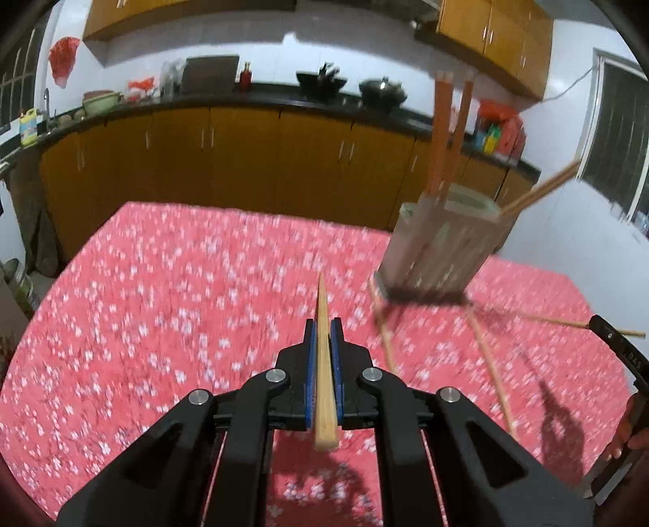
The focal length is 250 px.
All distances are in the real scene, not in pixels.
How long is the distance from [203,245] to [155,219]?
4.78 inches

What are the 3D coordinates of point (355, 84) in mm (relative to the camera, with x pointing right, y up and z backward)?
(227, 1277, -1451)

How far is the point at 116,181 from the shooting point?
1.159 metres

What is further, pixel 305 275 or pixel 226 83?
pixel 226 83

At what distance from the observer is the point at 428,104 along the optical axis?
1.543 metres

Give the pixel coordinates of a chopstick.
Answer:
[323,356]

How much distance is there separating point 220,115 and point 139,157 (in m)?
0.592

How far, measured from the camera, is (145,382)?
0.161 m

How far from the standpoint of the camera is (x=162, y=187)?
1256 millimetres

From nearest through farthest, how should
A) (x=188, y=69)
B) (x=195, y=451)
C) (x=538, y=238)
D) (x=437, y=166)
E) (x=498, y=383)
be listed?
(x=195, y=451) < (x=437, y=166) < (x=498, y=383) < (x=188, y=69) < (x=538, y=238)

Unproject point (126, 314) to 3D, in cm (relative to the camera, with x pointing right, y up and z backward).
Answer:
(-21.3, -5.6, -20.5)

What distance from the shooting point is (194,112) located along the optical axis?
1.013 metres

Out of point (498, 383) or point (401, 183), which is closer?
point (498, 383)

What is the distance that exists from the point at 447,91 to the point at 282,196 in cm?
134.1

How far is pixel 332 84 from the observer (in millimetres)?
1166

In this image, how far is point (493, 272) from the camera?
420 millimetres

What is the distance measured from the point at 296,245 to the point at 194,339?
197mm

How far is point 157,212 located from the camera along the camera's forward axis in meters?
0.353
